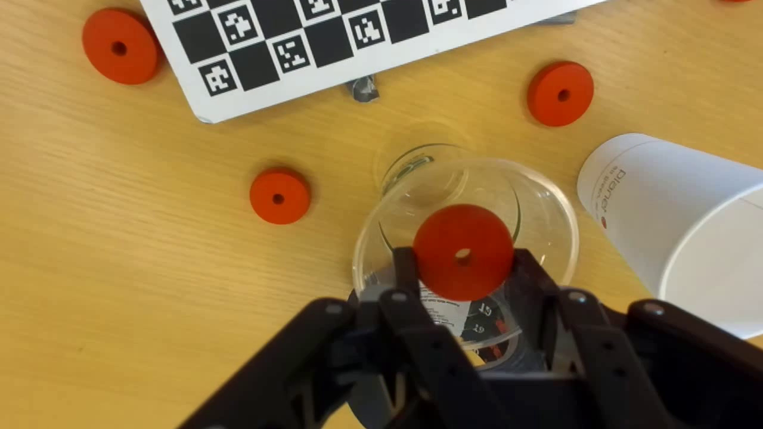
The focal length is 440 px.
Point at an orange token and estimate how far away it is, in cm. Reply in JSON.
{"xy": [560, 93], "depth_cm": 25.6}
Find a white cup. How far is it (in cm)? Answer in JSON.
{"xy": [671, 198], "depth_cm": 19.9}
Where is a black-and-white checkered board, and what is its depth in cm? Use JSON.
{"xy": [258, 52], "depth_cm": 22.0}
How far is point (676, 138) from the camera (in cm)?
28.1
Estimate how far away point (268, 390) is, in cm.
8.9
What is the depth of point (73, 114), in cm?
24.5
